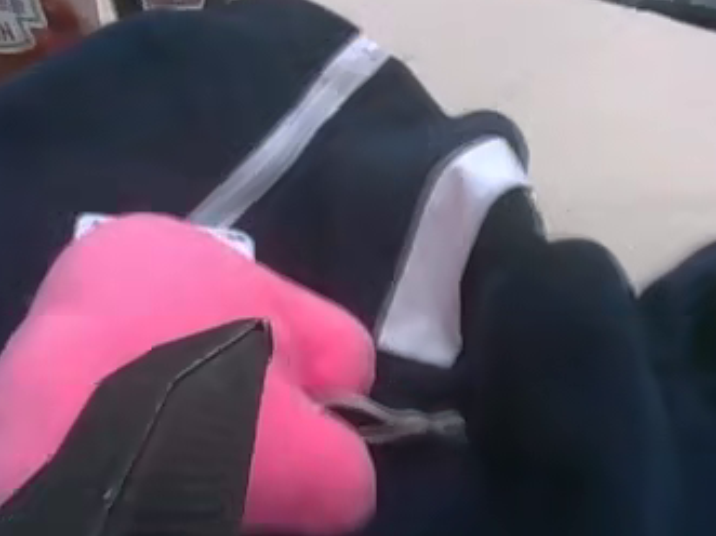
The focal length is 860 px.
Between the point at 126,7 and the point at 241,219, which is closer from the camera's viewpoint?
the point at 241,219

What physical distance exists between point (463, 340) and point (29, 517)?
183 mm

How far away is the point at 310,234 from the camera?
0.277m

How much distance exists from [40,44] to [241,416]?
369 millimetres

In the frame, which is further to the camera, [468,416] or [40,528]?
[468,416]

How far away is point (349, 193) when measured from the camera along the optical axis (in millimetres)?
276

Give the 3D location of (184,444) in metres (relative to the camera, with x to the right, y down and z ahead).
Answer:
(-0.015, 0.016, 0.077)

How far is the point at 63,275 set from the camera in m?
0.206

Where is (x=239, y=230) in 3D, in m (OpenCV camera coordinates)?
(-0.038, -0.012, 0.282)

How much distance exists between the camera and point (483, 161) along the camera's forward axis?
0.852 feet

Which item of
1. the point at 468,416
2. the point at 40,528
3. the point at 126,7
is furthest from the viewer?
the point at 126,7

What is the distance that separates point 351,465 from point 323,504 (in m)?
0.012

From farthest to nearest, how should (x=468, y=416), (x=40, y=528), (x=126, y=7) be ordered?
(x=126, y=7), (x=468, y=416), (x=40, y=528)

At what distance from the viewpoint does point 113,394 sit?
0.078 meters

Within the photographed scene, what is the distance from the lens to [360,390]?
0.230 meters

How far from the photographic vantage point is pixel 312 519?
7.26 inches

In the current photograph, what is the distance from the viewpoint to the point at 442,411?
226 millimetres

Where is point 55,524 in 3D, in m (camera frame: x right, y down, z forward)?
(-0.022, 0.019, 0.064)

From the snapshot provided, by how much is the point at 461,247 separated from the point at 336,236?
0.043m

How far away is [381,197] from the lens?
10.60 inches

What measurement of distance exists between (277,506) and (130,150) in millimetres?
143

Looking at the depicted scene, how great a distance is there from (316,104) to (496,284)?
0.106 meters

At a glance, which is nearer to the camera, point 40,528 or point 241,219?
point 40,528
